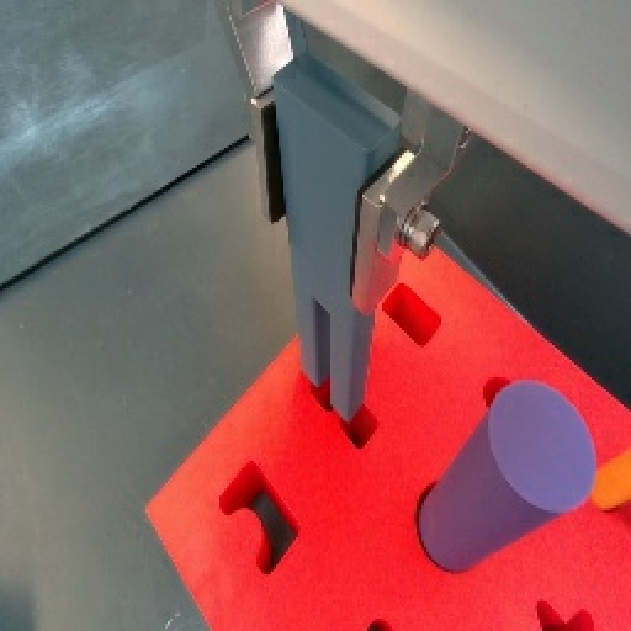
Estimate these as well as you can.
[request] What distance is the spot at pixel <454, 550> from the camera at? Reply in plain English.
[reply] The spot at pixel <454, 550> sits 17.1 cm from the camera.
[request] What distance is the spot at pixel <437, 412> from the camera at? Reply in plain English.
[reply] The spot at pixel <437, 412> sits 23.0 cm from the camera.
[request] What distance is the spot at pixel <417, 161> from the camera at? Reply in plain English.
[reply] The spot at pixel <417, 161> sits 10.7 cm from the camera.
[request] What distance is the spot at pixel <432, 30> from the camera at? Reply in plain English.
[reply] The spot at pixel <432, 30> sits 6.9 cm from the camera.
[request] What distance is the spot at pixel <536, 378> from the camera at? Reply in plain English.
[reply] The spot at pixel <536, 378> sits 23.8 cm from the camera.
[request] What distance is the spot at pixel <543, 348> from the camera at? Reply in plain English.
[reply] The spot at pixel <543, 348> sits 24.7 cm from the camera.
